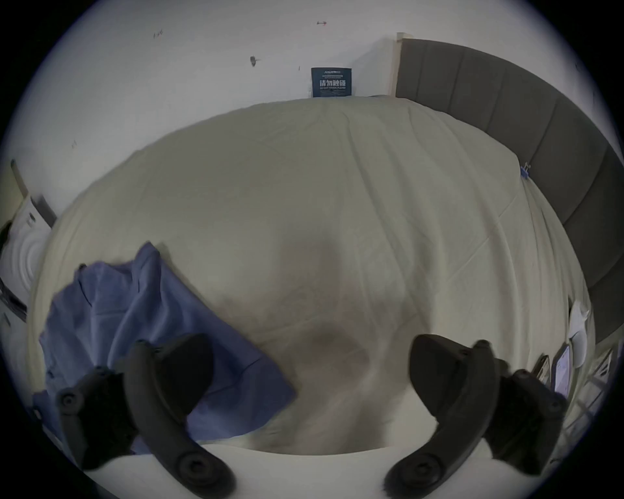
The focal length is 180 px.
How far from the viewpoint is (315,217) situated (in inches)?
6.68

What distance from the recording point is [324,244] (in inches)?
6.03

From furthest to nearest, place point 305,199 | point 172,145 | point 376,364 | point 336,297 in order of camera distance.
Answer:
point 172,145, point 305,199, point 336,297, point 376,364

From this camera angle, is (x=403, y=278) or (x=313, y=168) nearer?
(x=403, y=278)

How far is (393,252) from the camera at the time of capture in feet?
0.47

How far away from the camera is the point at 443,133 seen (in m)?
0.29

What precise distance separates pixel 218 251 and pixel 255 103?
0.74m

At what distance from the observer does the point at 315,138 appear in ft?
0.88

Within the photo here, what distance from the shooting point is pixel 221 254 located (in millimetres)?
152

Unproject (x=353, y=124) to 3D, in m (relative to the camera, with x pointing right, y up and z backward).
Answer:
(0.080, 0.244, -0.302)

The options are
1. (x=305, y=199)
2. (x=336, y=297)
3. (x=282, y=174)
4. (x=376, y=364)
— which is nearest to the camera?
(x=376, y=364)

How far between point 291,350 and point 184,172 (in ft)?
1.03

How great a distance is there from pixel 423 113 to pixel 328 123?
323mm

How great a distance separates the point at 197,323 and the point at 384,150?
0.30m

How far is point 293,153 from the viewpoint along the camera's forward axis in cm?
24.3

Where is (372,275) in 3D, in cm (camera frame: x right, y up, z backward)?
(4.6, -2.0, -13.5)

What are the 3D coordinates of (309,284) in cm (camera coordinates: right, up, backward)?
(-0.2, -2.5, -13.5)

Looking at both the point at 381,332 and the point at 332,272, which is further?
the point at 332,272

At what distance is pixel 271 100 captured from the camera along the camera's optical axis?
579 millimetres

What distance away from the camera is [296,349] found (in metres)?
0.11

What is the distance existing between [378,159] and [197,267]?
252mm

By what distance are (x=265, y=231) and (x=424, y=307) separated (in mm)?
147

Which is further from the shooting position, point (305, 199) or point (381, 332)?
point (305, 199)
